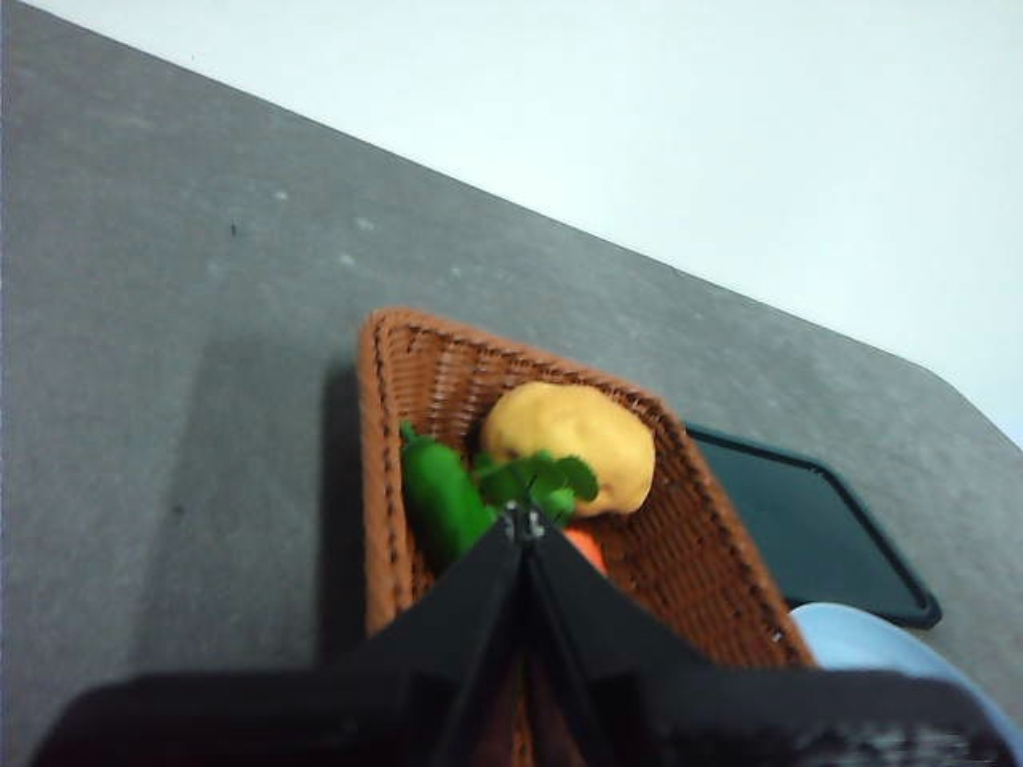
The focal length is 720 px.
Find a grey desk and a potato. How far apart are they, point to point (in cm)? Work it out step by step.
Grey desk: at (176, 320), depth ~ 37.8 cm
Potato: at (569, 446), depth ~ 34.5 cm
Offset in the image plane ~ 21.1 cm
Depth offset = 37.8 - 34.5 = 3.3 cm
Total distance = sqrt(offset in the image plane**2 + depth offset**2) = sqrt(21.1**2 + 3.3**2) = 21.4 cm
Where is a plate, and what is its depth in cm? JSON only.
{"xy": [873, 639], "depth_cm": 43.0}
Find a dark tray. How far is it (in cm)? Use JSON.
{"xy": [814, 536], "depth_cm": 52.6}
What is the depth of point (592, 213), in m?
0.848
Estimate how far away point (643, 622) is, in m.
0.089
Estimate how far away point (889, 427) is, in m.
0.816
